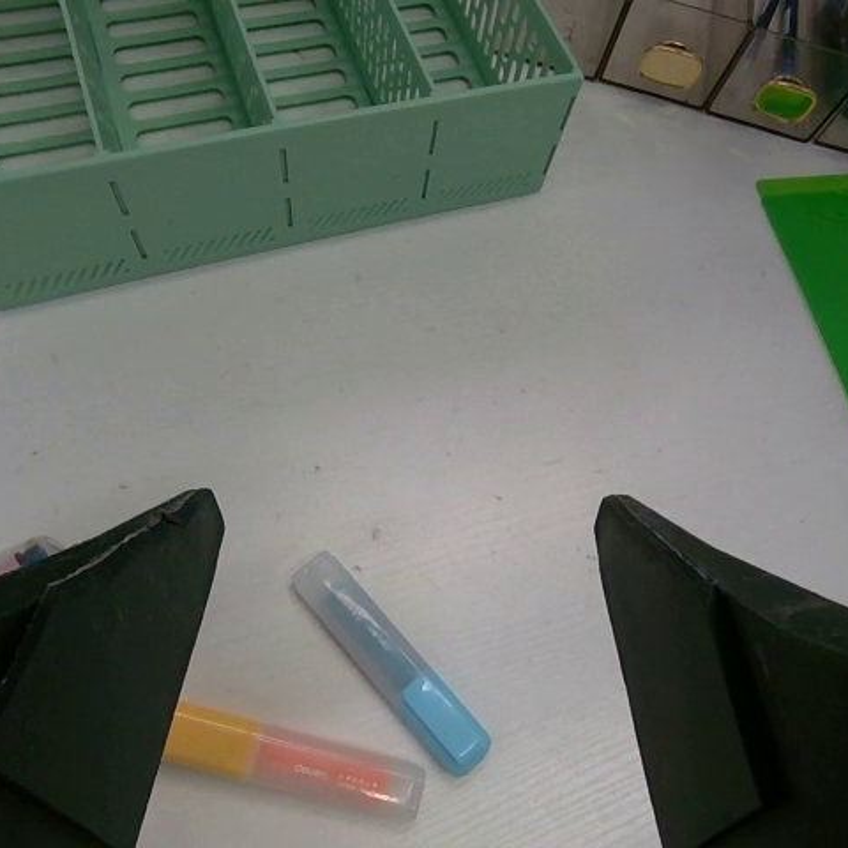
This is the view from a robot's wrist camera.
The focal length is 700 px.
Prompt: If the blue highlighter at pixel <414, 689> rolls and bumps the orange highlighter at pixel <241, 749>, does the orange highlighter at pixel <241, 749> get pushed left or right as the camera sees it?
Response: left

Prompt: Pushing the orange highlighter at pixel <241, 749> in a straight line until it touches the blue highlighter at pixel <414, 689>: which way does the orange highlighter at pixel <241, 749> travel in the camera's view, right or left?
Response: right

